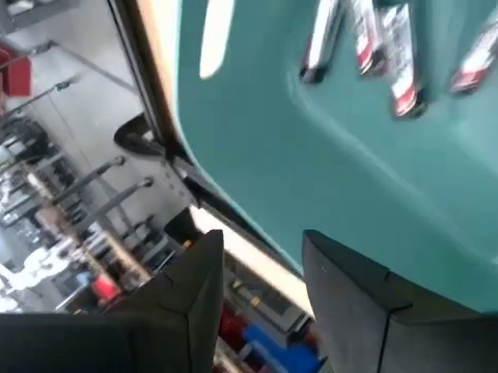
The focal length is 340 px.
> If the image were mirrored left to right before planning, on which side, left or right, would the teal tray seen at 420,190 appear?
left
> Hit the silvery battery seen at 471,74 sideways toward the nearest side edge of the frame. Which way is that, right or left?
right
